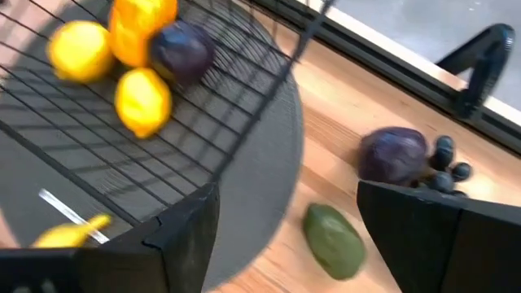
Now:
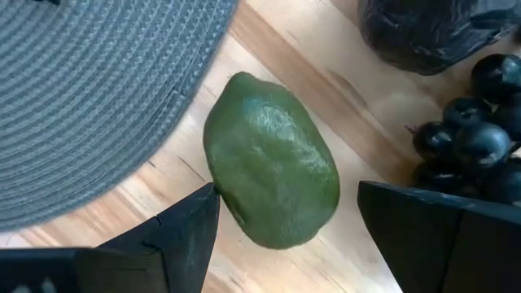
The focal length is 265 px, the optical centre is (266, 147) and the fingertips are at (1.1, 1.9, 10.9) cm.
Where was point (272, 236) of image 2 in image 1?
[340, 274]
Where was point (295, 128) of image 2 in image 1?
[342, 226]
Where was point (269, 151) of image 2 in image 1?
[333, 237]
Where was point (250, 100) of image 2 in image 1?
[321, 217]
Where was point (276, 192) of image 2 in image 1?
[339, 254]
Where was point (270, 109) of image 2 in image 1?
[329, 219]
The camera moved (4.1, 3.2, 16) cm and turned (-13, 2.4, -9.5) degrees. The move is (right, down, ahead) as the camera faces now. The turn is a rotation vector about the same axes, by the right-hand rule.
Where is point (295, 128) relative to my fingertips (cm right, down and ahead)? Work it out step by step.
Same point in image 1: (342, 226)
Lens distortion: small
Corrected for the turn = (342, 226) rotated by (13, -2.4, 9.5) degrees = (319, 173)
Disparity in y = 173 - 128 = 45 px
Pixels from centre = 173 - 147 = 26 px
Depth = (focal length × move down - pixels from centre × move ahead) / disparity = (265 × 3.2 - 26 × 16) / 45 = (848 - 416) / 45 = 432 / 45 = 9.6 cm
Right of the camera = (x - centre x) × depth / focal length = (295 - 266) × 9.6 / 265 = 1.1 cm
Down from the camera = (y - centre y) × depth / focal length = (128 - 147) × 9.6 / 265 = -0.7 cm
From the fingertips = (right, down, depth) - fingertips = (1.1, -0.7, 9.6) - (1.1, 1.9, 10.9) = (0.0, -2.6, -1.3) cm
If I closed now, would that point be between the fingertips? no
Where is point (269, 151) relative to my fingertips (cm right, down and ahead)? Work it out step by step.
Same point in image 1: (333, 237)
Lens distortion: small, but there's too little parallax to triangulate reliably
Depth by eye ≈ 9.2 cm
Right of the camera = (x - centre x) × depth / focal length = (269 - 266) × 9.2 / 265 = 0.1 cm
Down from the camera = (y - centre y) × depth / focal length = (151 - 147) × 9.2 / 265 = 0.1 cm
From the fingertips = (right, down, depth) - fingertips = (0.1, 0.1, 9.2) - (1.1, 1.9, 10.9) = (-1.0, -1.8, -1.7) cm
If I closed now, would that point be between the fingertips? no
